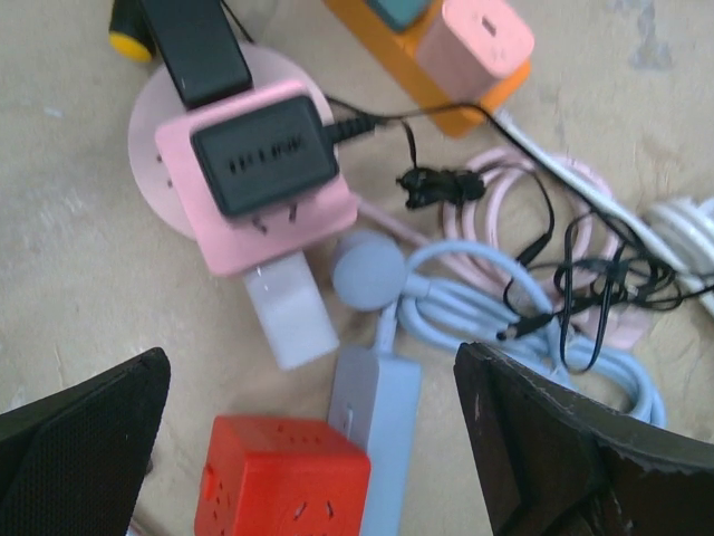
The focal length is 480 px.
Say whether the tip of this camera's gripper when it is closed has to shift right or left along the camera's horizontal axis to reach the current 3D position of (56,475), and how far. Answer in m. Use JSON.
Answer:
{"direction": "left", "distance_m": 0.042}

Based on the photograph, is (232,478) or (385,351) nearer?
(232,478)

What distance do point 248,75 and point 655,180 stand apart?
10.13 inches

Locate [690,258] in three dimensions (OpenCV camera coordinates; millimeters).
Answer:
(188, -5, 273)

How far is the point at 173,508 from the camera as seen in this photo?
0.25 metres

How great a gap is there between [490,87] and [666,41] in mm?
169

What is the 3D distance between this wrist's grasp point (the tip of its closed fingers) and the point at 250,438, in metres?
0.08

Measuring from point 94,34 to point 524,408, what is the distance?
0.27 meters

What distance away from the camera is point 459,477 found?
0.28 m

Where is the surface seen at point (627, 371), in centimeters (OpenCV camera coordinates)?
(15.3, 5.9, 27.3)

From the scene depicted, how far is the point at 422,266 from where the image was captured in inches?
10.71

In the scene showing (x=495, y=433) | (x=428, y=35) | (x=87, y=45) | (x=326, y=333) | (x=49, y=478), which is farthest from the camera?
(x=87, y=45)

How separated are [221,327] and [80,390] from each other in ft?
0.50

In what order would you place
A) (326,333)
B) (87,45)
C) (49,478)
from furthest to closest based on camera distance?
(87,45) > (326,333) > (49,478)

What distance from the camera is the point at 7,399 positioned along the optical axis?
235 millimetres

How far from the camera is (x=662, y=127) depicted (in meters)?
0.30

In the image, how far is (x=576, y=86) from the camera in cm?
29.4

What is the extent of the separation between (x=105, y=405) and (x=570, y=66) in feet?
1.01

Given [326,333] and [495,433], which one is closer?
[495,433]

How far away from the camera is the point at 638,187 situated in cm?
30.0

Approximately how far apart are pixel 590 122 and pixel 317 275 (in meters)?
0.19

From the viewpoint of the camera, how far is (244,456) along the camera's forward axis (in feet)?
0.62

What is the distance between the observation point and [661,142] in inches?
11.96

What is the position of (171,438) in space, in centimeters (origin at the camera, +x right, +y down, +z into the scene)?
(-9.8, 9.0, 24.8)

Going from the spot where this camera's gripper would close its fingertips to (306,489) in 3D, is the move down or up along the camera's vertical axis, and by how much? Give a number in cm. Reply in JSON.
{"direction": "down", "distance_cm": 6.6}

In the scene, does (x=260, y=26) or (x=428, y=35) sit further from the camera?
(x=260, y=26)

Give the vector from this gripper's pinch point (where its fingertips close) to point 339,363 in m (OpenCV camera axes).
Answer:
(0.002, 0.026, 0.110)
